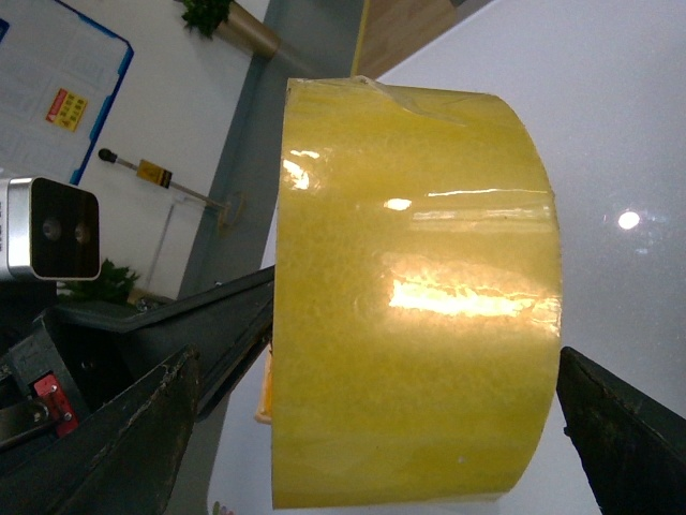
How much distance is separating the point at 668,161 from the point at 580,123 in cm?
9.8

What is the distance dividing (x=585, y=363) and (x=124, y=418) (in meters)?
0.09

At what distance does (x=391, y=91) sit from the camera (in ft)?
0.31

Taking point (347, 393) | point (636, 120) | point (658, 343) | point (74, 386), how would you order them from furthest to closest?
point (636, 120), point (658, 343), point (74, 386), point (347, 393)

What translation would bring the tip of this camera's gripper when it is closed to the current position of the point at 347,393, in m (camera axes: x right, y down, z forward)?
(-0.007, 0.001, -0.025)

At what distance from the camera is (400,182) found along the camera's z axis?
78 mm

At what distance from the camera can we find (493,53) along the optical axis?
1.842 ft

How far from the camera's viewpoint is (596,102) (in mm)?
422

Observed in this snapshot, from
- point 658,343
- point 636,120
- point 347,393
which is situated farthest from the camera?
point 636,120

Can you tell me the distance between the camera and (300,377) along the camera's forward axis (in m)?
0.07

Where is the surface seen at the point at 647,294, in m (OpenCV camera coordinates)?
(0.239, 0.025, 0.331)

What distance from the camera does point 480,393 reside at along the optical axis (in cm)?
7.7

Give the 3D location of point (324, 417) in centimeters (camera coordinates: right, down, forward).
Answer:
(-0.3, 2.8, 7.6)

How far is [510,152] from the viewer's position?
8.4 centimetres

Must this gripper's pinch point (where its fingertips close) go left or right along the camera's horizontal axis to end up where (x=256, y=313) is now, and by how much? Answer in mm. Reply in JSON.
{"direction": "left", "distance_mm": 35}

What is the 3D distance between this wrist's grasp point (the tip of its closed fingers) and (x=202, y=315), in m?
0.06

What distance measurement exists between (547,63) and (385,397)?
53.2cm

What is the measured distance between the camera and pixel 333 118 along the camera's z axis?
84 millimetres

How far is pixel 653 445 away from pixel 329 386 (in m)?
0.05

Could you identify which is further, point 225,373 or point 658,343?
point 658,343

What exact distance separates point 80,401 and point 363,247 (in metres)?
0.10

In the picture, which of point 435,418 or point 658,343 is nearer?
point 435,418

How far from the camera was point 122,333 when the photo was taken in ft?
0.42

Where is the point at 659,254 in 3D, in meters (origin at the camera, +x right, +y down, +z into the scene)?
(0.251, -0.006, 0.335)

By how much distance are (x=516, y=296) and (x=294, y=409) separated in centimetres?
4.5

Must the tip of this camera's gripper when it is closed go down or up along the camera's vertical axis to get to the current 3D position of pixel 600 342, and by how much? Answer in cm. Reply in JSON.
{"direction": "down", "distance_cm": 4.3}

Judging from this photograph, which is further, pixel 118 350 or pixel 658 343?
pixel 658 343
